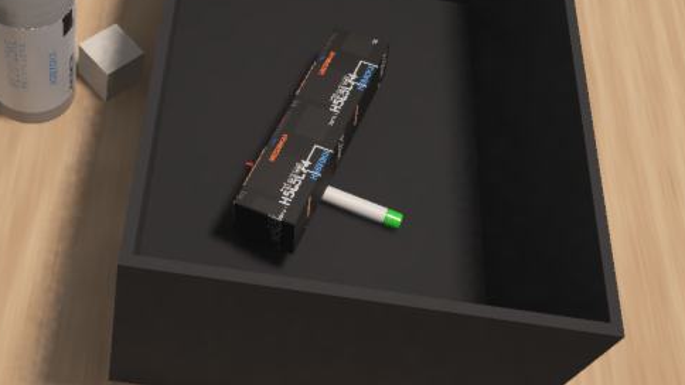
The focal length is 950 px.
What is the true 3D distance from pixel (566,143) to pixel (152,316)?
Answer: 0.270 m.
I'd like the distance from the camera to the bottle at pixel (29,14).
Answer: 0.583 m.
What's the range from the camera to the block at pixel (111,62)?
Answer: 0.687 m.
